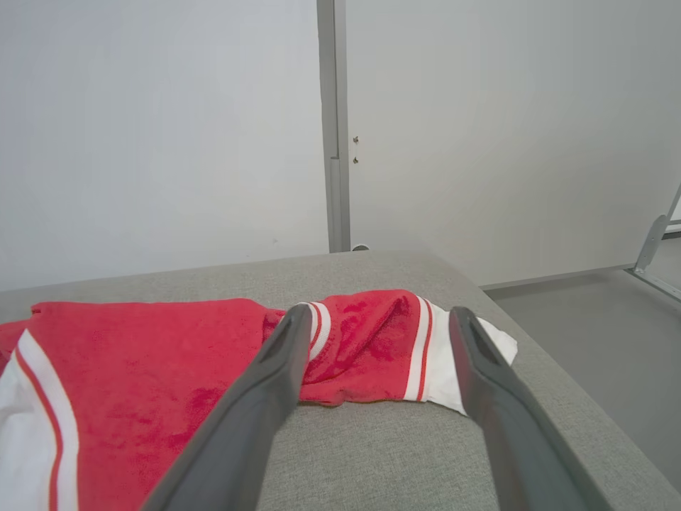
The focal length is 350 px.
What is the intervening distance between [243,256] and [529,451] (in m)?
0.658

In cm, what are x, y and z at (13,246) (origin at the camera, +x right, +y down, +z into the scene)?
(-51.5, -1.3, 58.8)

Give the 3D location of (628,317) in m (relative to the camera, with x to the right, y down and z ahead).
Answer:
(0.817, 0.173, 0.892)

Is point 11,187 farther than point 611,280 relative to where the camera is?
No

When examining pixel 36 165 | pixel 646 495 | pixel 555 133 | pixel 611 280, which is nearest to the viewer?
pixel 646 495

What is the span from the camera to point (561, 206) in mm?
829

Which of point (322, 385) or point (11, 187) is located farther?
point (11, 187)

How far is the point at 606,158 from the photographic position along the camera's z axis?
799 millimetres

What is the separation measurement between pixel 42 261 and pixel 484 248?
86.6 centimetres

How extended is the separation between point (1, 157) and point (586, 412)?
2.556 feet

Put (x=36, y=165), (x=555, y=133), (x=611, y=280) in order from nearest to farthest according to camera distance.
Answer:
(x=36, y=165)
(x=555, y=133)
(x=611, y=280)

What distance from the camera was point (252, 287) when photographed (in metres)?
0.451

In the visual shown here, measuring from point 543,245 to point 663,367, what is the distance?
39.5 centimetres

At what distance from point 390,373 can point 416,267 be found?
0.235 m

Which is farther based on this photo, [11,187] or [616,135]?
[616,135]

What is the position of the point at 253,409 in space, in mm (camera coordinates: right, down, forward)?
(-18, 32, 73)

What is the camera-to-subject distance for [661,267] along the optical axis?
1.074m

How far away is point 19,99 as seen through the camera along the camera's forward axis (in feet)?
1.670

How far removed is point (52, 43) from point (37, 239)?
28.9cm

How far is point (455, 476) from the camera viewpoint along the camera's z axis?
0.210 m

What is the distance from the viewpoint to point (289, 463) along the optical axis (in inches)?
9.11

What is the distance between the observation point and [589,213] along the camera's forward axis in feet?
2.822

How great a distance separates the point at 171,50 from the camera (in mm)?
530
